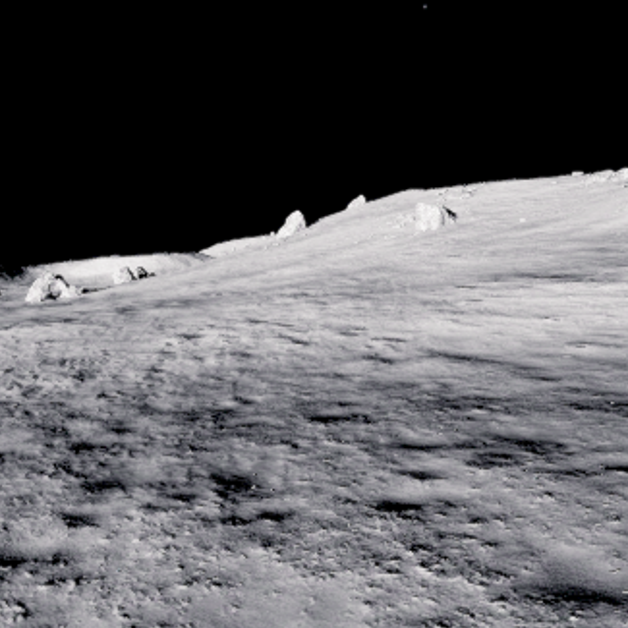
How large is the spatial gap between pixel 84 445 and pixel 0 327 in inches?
1160

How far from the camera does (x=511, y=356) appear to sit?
14983 mm

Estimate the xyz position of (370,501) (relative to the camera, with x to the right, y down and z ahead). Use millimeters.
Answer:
(622, 2128, 6941)

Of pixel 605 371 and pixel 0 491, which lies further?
pixel 605 371

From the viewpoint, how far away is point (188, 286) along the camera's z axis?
174ft

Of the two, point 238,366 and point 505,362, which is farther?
point 238,366

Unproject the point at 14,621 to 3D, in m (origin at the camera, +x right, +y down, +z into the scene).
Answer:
(-2.47, 2.54, 4.90)

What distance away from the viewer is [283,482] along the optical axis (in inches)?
306

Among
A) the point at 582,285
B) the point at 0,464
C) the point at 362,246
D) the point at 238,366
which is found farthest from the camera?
the point at 362,246

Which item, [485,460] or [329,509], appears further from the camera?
[485,460]

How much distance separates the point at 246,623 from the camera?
4.68 metres

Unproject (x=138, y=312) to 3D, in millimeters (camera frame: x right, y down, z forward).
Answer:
(-10184, -36, 35237)

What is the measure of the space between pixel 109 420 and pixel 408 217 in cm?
5054

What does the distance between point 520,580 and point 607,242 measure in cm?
3239

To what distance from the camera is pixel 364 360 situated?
52.7 feet

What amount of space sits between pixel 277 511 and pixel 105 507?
7.14 feet

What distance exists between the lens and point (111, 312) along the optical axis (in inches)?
1491

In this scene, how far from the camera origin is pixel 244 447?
30.9 ft

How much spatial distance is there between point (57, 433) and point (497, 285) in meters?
20.4

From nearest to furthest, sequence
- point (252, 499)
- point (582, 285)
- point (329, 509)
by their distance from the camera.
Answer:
point (329, 509) < point (252, 499) < point (582, 285)

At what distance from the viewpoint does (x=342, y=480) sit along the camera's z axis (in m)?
7.68

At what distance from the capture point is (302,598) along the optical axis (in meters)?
5.00

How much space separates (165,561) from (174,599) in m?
0.76
